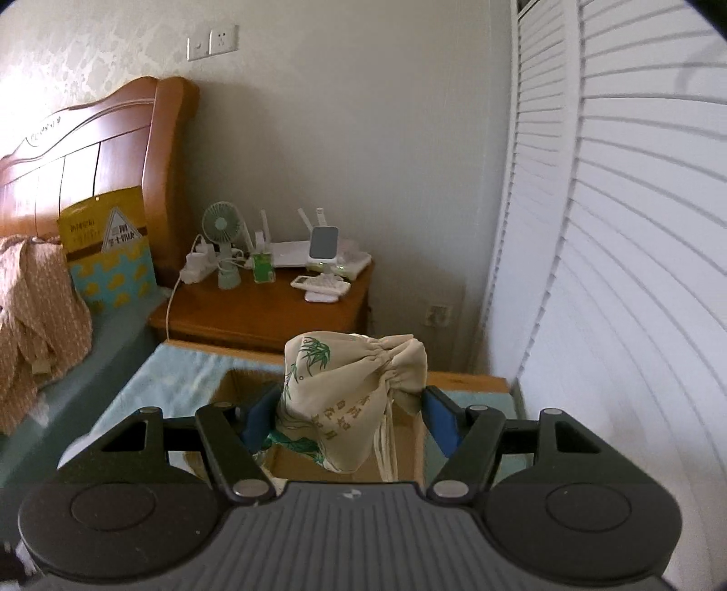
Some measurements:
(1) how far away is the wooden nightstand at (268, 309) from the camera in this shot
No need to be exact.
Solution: 29 inches.
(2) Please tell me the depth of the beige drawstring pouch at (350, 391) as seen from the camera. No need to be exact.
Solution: About 5 inches.
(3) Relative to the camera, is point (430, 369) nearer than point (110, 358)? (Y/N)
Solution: N
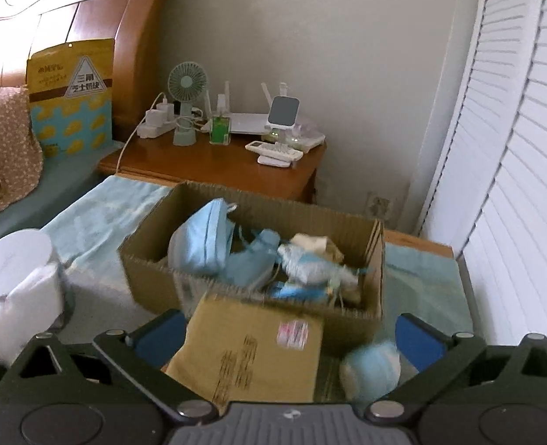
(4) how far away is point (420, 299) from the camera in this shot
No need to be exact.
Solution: 13 inches.
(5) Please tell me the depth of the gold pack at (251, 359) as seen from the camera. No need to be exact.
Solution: About 8 inches.
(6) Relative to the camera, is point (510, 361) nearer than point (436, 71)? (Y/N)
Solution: Y
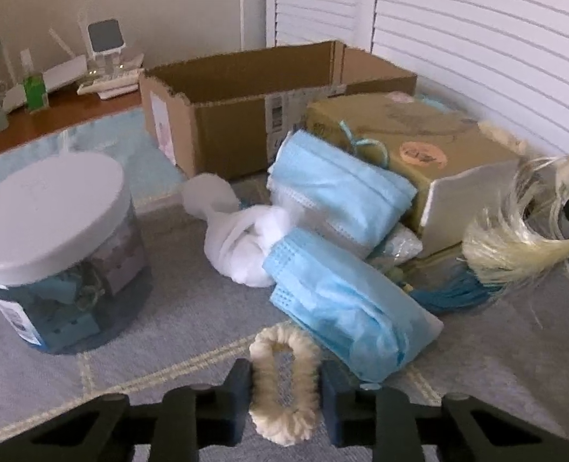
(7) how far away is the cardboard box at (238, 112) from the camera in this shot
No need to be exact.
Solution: 11 inches.
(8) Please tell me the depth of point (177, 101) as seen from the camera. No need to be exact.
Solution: About 11 inches.
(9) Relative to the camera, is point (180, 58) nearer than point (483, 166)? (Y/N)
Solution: N
